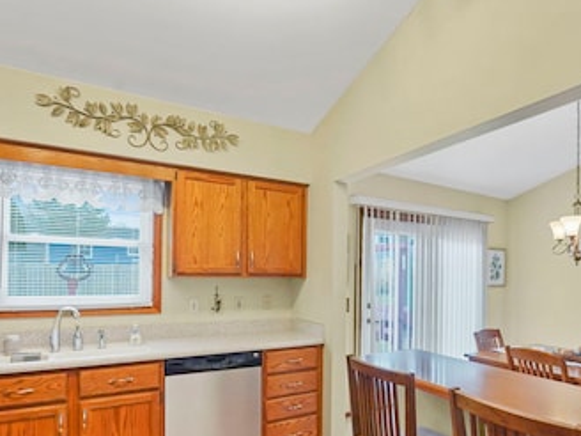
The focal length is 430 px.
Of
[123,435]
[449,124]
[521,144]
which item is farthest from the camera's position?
[521,144]

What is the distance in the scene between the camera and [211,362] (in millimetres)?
2929

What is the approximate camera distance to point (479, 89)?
204 centimetres

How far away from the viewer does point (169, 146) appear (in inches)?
131

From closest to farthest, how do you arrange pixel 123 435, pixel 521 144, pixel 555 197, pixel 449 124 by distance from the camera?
pixel 449 124 < pixel 123 435 < pixel 521 144 < pixel 555 197

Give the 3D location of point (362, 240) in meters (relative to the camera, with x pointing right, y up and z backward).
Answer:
(0.72, -0.23, -4.15)

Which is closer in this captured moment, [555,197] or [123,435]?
[123,435]

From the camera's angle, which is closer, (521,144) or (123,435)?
(123,435)

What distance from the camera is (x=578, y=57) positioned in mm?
1572

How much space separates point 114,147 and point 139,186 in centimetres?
32

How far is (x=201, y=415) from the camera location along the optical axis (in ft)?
9.36

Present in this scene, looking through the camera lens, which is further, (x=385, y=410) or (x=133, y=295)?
(x=133, y=295)

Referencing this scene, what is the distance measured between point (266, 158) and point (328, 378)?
179cm

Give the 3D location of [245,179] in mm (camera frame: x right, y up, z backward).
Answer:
(-311, 263, -3507)

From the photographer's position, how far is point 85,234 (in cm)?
337

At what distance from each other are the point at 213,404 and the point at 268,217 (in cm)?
145

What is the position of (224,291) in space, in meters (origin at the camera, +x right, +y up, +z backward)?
(-0.51, -0.62, -3.63)

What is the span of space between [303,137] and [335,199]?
0.69 meters

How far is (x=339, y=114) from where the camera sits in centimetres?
337

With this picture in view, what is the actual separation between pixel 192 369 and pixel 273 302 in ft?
3.55

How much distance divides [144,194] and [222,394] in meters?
1.53

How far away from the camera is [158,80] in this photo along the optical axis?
10.4 ft

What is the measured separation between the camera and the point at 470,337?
15.8ft
